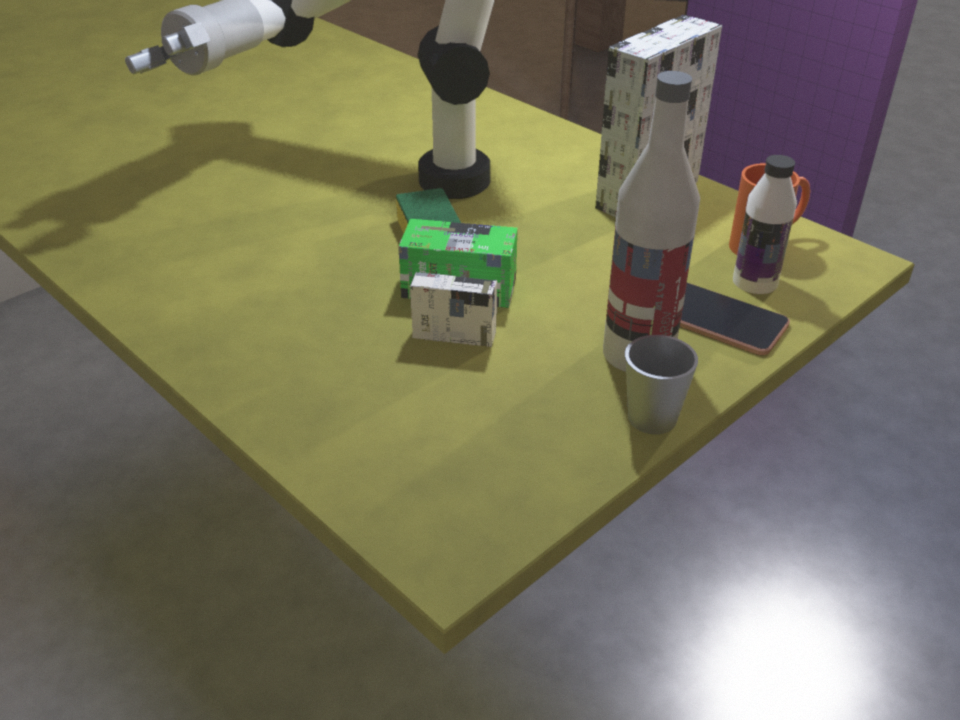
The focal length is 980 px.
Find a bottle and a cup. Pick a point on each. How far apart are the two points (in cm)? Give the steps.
Bottle: at (653, 229), depth ≈ 90.0 cm
Cup: at (657, 393), depth ≈ 89.2 cm
Difference across the image ≈ 15.1 cm
Depth difference = 90.0 - 89.2 = 0.8 cm
Distance = √(difference across the image² + depth difference²) = √(15.1² + 0.8²) = 15.1 cm
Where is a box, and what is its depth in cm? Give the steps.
Position in the image: (459, 254)
Edges: (399, 258), (515, 267)
Apparent span = √((515 - 399)² + (267 - 258)²) = 116 px
Real span ≈ 12.8 cm
Depth = focal length · real span / apparent span = 980 · 12.8 / 116 = 108.1 cm
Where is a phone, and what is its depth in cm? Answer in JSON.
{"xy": [732, 320], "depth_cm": 106.6}
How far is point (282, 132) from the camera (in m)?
1.453
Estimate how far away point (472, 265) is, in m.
1.069
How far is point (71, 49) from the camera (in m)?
1.714
